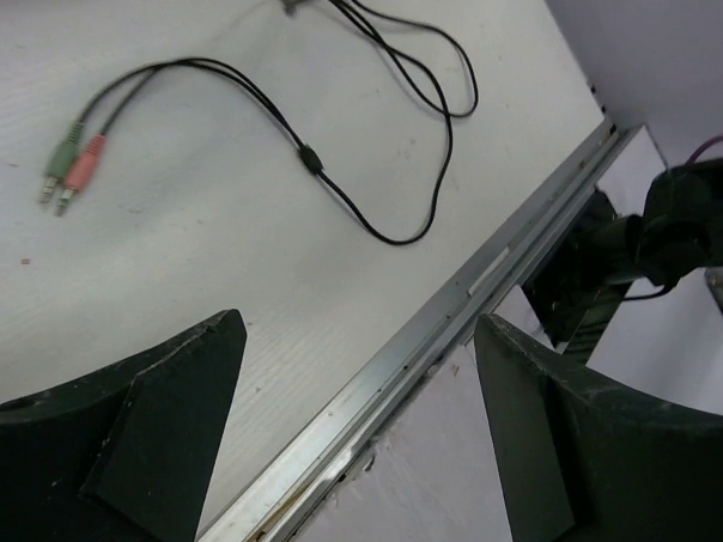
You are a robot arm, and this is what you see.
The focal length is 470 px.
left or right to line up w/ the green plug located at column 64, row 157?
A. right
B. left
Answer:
B
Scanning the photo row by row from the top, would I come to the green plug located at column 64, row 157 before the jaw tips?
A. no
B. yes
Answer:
B
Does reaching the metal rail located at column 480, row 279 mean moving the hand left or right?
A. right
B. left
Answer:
A
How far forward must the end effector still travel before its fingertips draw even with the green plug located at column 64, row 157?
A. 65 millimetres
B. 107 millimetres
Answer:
B
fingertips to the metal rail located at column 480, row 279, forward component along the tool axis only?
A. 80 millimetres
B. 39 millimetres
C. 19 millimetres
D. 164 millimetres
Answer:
D
